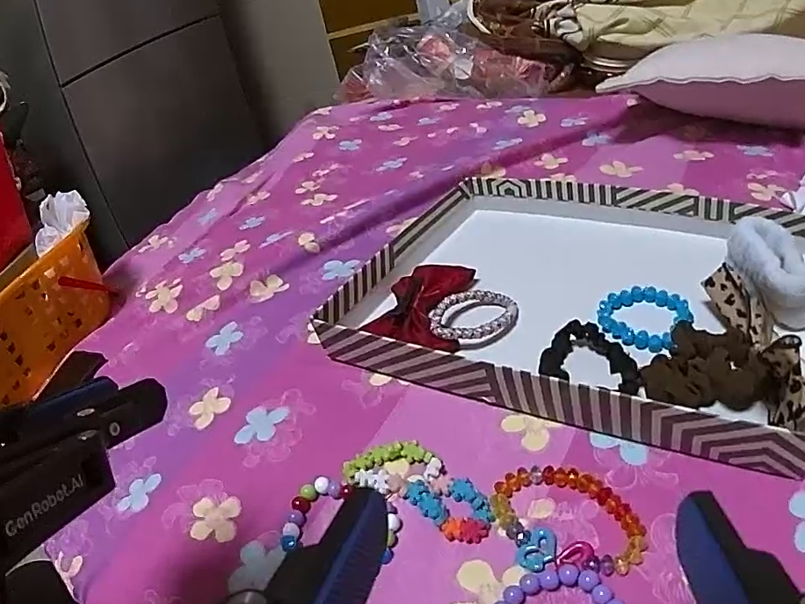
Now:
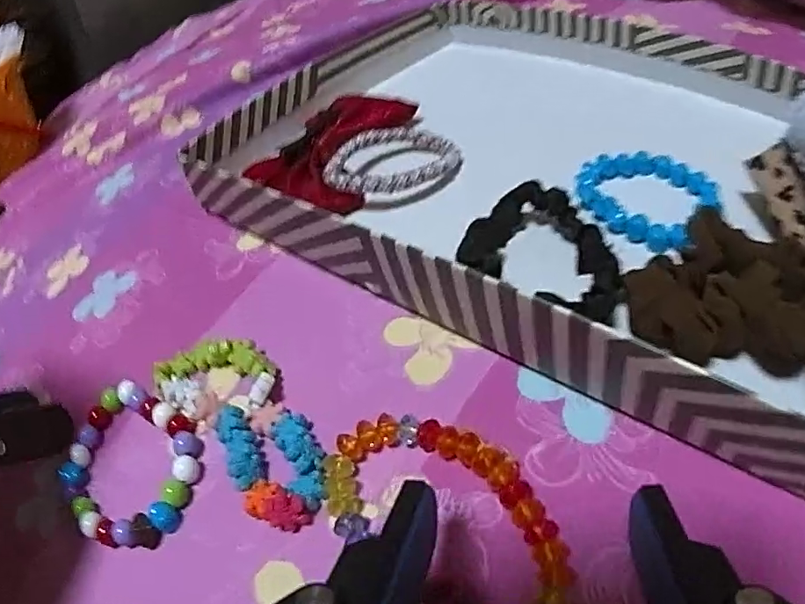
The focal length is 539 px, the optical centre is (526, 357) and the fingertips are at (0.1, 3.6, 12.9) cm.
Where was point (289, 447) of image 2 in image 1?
[465, 496]
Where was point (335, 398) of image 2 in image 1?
[480, 466]
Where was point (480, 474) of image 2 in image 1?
[582, 490]
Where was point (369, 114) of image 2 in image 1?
[443, 280]
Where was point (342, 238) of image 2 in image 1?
[469, 371]
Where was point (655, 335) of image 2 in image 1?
[664, 399]
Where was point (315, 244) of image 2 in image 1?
[443, 377]
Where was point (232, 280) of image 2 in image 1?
[377, 406]
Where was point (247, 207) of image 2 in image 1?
[380, 356]
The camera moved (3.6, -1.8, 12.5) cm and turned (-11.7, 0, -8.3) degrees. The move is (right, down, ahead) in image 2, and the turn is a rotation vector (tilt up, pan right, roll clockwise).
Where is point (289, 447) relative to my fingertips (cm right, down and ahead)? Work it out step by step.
In image 1: (465, 496)
Lens distortion: too large to triangulate
Estimated depth ≈ 15.3 cm
Right of the camera ≈ -7.3 cm
Down from the camera ≈ 2.7 cm
Offset = (right, down, depth) - fingertips = (-7.3, 2.7, 15.3) - (0.1, 3.6, 12.9) = (-7.4, -0.9, 2.4) cm
Between the fingers? no
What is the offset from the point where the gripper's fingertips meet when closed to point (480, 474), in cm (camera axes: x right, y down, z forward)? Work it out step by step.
In image 1: (582, 490)
Lens distortion: small
Without the rotation = (582, 490) rotated by (11.7, 0, 8.3) degrees = (569, 384)
Shift in y = 384 - 474 = -90 px
Pixels from centre = 384 - 357 = 27 px
Depth = (focal length × move down - pixels from centre × move ahead) / shift = (539 × (-1.8) - 27 × 12.5) / (-90) = (-970.2 - 337.5) / (-90) = -1307.7 / (-90) = 14.5 cm
Right of the camera = (x - centre x) × depth / focal length = (480 - 526) × 14.5 / 539 = -1.2 cm
Down from the camera = (y - centre y) × depth / focal length = (474 - 357) × 14.5 / 539 = 3.1 cm
Offset = (right, down, depth) - fingertips = (-1.2, 3.1, 14.5) - (0.1, 3.6, 12.9) = (-1.3, -0.5, 1.6) cm
Between the fingers? no
